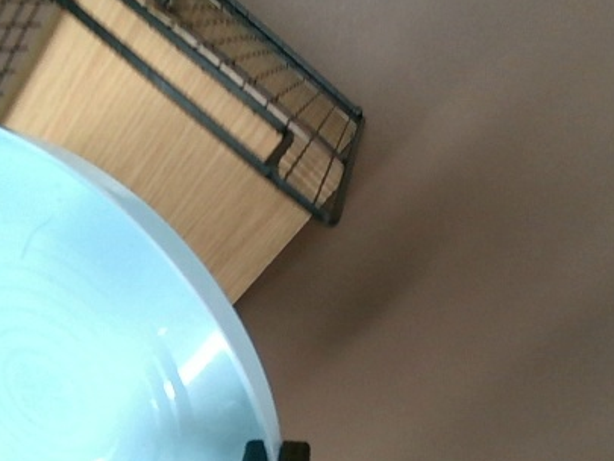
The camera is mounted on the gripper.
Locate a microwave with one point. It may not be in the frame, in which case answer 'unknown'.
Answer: unknown
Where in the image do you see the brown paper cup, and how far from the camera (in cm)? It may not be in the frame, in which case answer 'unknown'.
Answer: unknown
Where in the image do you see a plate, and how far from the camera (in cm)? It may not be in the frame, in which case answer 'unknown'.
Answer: [12, 372], 19.3 cm
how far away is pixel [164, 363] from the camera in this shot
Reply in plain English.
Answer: In this image, the depth of pixel [164, 363] is roughly 17.2 cm.
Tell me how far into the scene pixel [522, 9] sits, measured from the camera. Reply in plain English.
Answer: Relative to the camera, pixel [522, 9] sits at a depth of 39.8 cm.
